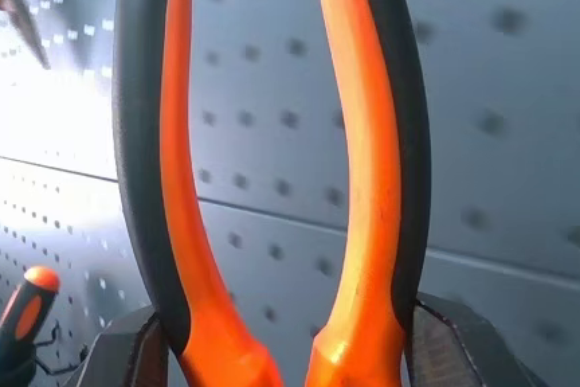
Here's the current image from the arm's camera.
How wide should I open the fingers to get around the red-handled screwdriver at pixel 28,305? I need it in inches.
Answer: 1.0
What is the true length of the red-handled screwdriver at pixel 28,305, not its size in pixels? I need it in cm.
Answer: 7.2
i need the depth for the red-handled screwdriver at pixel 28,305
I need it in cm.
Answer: 33.9
